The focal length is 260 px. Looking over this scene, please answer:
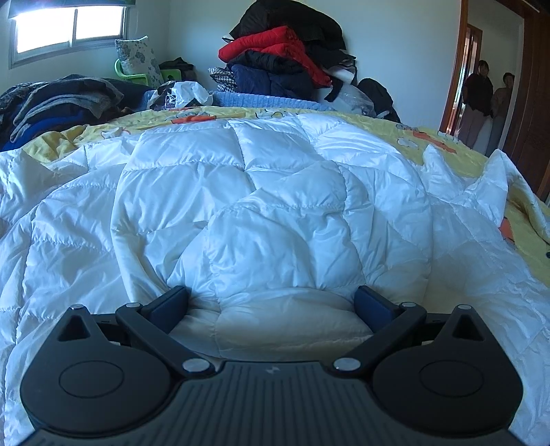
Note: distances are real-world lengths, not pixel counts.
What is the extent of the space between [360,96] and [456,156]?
3.751 feet

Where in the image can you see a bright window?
(69, 31)

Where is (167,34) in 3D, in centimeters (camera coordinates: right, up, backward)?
(-105.1, 194.1, -188.4)

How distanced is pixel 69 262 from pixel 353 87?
1737 mm

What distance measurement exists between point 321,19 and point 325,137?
1635 millimetres

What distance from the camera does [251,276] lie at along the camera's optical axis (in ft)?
0.44

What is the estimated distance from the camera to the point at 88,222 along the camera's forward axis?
145 millimetres

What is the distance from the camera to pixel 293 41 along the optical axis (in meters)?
1.16

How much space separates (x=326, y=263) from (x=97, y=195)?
0.555 feet

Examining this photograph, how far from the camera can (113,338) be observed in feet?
0.25

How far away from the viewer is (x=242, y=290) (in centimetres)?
13.2

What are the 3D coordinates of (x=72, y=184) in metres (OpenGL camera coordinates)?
(-0.161, 0.035, -0.159)

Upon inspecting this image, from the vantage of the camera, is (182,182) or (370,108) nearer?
(182,182)

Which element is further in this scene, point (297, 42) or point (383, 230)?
point (297, 42)

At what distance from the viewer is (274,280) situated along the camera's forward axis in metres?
0.13

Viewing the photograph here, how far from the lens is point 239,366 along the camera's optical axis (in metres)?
0.06

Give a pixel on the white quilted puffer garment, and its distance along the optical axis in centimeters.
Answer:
(275, 205), 15.3 centimeters

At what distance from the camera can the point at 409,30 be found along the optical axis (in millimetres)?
1286
